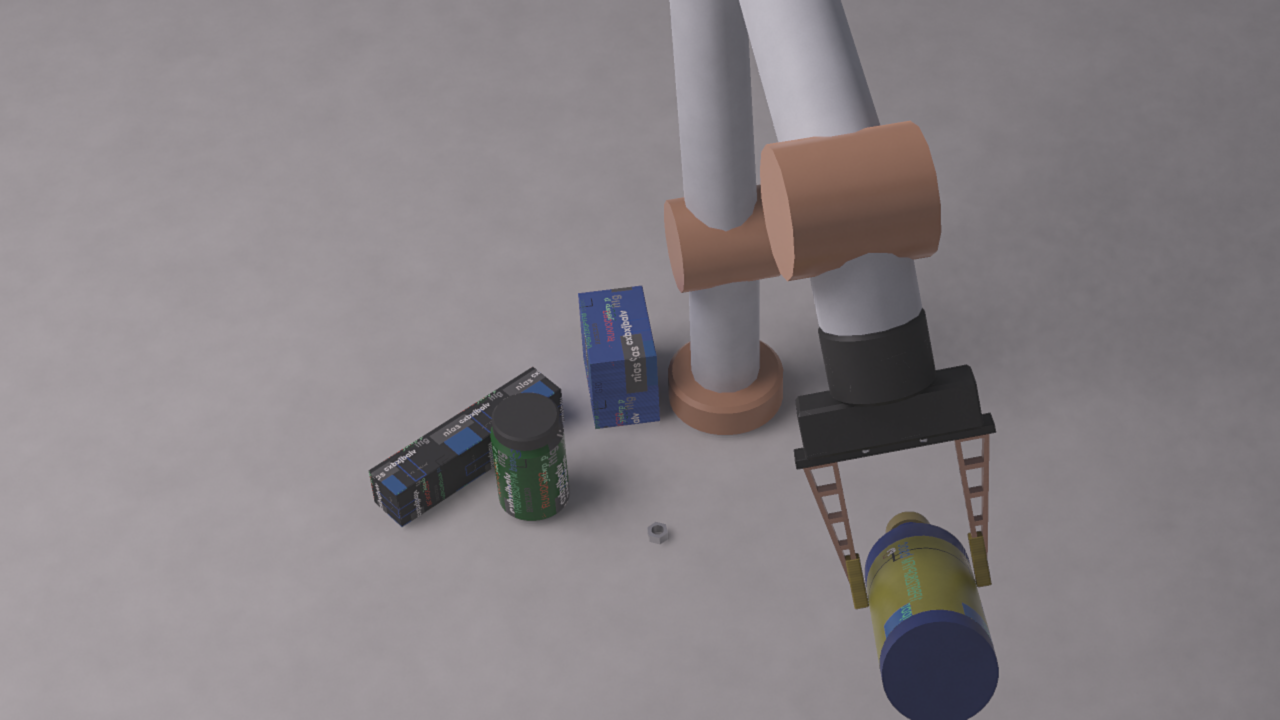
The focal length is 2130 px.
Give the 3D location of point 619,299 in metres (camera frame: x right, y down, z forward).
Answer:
(-0.018, -0.053, 1.871)

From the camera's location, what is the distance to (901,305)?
119.4 cm

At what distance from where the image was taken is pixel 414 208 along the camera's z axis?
2099 millimetres

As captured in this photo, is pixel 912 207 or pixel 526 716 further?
pixel 526 716

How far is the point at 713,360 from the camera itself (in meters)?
1.826

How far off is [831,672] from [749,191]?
39.0cm

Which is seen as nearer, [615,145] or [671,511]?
[671,511]

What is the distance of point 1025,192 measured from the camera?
2.078m

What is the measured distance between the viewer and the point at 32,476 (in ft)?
6.106

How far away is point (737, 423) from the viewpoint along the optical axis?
6.062 ft

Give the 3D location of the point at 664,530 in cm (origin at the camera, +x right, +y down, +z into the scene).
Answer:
(2.0, 14.2, 177.6)

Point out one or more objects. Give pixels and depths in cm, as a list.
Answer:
- nut (657, 528): 178.3 cm

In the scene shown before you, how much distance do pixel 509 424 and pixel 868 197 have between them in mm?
637

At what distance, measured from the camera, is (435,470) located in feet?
5.875

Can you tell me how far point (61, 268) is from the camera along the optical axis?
205.6cm

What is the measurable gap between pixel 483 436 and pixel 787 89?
2.194 feet

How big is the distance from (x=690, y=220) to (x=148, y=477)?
0.533 metres

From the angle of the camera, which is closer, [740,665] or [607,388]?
[740,665]
